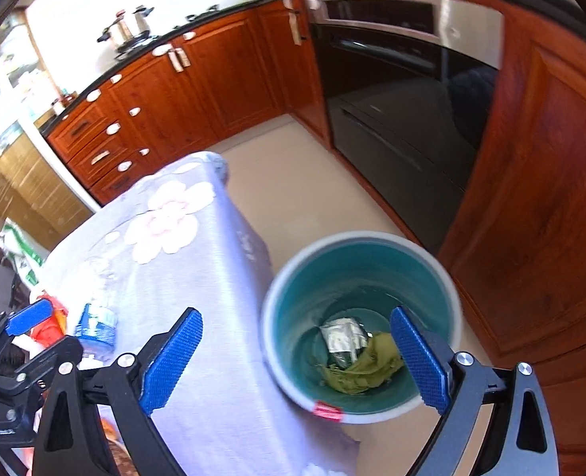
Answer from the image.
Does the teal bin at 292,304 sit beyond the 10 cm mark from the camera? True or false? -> true
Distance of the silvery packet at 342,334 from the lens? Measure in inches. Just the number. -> 17.8
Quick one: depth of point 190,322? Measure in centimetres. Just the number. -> 9.7
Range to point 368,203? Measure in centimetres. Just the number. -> 87.1
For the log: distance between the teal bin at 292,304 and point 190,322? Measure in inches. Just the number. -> 9.6
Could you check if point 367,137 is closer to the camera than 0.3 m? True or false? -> false
